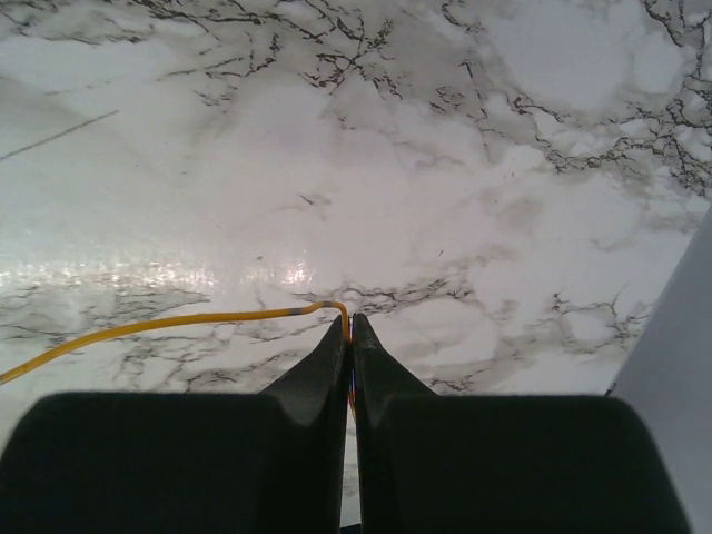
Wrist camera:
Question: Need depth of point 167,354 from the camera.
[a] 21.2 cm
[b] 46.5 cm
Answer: [a]

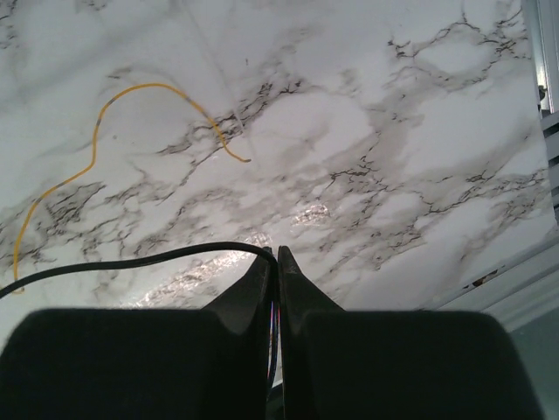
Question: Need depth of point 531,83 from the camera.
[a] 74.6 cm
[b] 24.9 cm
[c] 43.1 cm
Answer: [b]

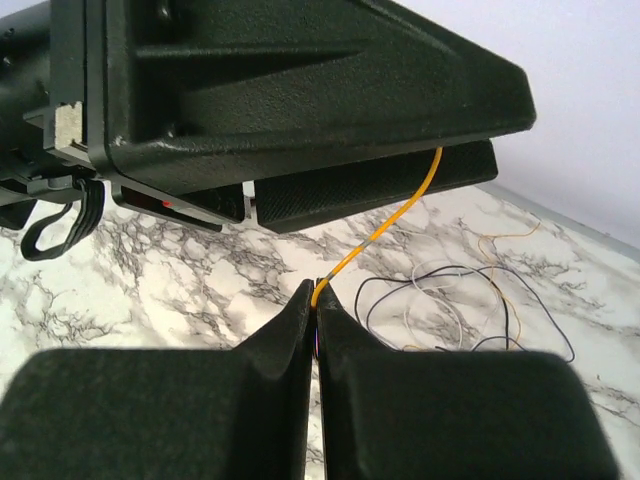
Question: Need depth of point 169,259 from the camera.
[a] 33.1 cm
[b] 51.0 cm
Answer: [b]

